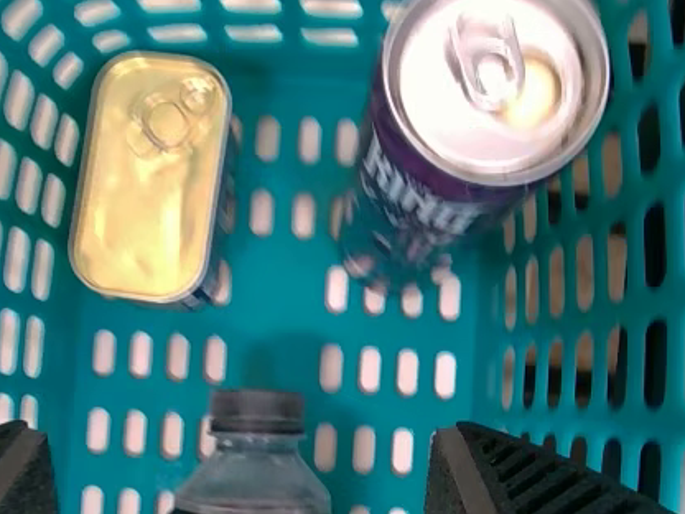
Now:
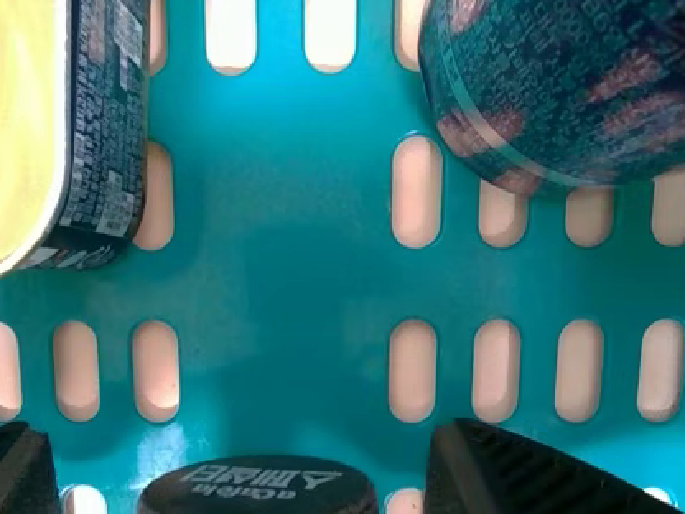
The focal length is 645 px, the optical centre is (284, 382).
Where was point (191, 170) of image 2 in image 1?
[239, 273]
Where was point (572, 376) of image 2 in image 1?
[404, 375]
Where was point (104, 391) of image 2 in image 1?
[189, 368]
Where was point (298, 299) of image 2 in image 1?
[282, 332]
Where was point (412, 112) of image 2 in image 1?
[335, 257]
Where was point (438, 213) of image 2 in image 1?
[346, 300]
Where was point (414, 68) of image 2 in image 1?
[336, 239]
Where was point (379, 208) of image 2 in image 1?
[320, 295]
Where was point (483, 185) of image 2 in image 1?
[365, 289]
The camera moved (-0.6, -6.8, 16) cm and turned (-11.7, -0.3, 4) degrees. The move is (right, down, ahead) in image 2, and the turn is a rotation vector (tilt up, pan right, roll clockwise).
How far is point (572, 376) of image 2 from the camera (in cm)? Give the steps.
Match in image 1: (404, 375)
Lens distortion: small
With the camera's turn undone = (404, 375) rotated by (11.7, 0.3, -4) degrees = (405, 232)
Parallax in x = 405 - 572 = -167 px
Pixels from centre = 405 - 284 = 121 px
Depth = (focal length × move right - pixels from centre × move ahead) / parallax = (645 × (-0.6) - 121 × 16) / (-167) = (-387 - 1936) / (-167) = -2323 / (-167) = 13.9 cm
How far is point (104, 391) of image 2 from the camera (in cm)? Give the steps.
Match in image 1: (189, 368)
Lens distortion: small
With the camera's turn undone = (189, 368) rotated by (11.7, 0.3, -4) degrees = (185, 241)
Parallax in y = 241 - 391 = -150 px
Pixels from centre = 241 - 382 = -141 px
Depth = (focal length × move down - pixels from centre × move ahead) / parallax = (645 × (-6.8) - (-141) × 16) / (-150) = (-4386 - (-2256)) / (-150) = -2130 / (-150) = 14.2 cm
